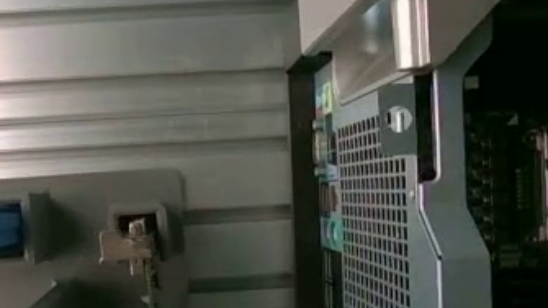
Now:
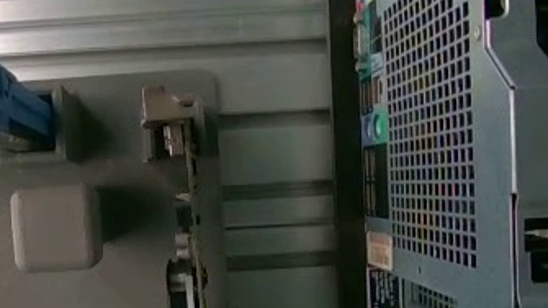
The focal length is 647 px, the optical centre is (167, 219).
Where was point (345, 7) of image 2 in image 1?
[305, 112]
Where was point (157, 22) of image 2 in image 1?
[125, 121]
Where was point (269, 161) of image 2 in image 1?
[233, 255]
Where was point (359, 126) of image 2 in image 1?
[318, 227]
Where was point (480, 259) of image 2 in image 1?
out of view
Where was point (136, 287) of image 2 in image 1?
out of view
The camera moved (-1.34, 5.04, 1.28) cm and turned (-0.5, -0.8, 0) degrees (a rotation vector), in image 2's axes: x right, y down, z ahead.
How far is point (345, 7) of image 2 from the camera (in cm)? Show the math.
In image 1: (305, 112)
Lens distortion: small
Without the rotation = (305, 112) rotated by (0.5, 0.8, 0) degrees = (315, 106)
Shift in y = 106 - 7 = 99 px
Pixels from centre = 106 - 219 = -113 px
Depth = (focal length · move down - pixels from centre · move ahead) / shift = (647 · 5.04 - (-113) · 1.28) / 99 = (3260.88 - (-144.64)) / 99 = 3405.52 / 99 = 34.4 cm
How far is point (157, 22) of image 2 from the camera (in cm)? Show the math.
In image 1: (125, 121)
Lens distortion: small
Without the rotation = (125, 121) rotated by (0.5, 0.8, 0) degrees = (134, 115)
Shift in y = 115 - 22 = 93 px
Pixels from centre = 115 - 219 = -104 px
Depth = (focal length · move down - pixels from centre · move ahead) / shift = (647 · 5.04 - (-104) · 1.28) / 93 = (3260.88 - (-133.12)) / 93 = 3394 / 93 = 36.5 cm
